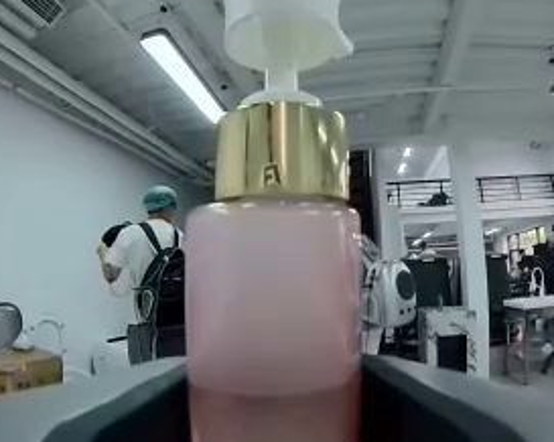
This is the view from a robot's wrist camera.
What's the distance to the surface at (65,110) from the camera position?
about 95 in
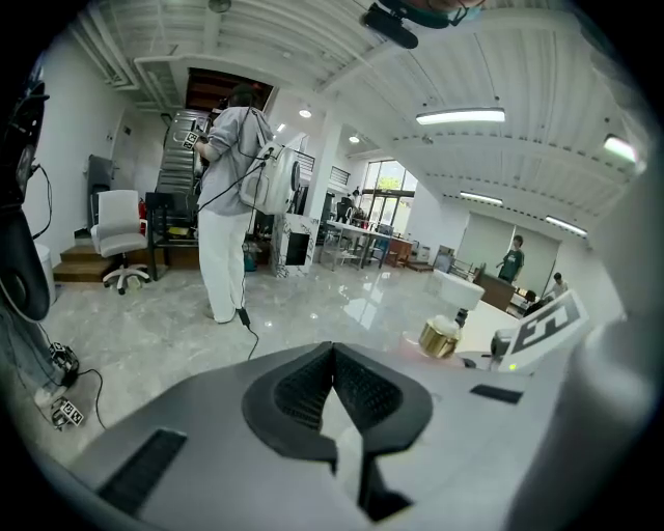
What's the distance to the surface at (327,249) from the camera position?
about 119 in
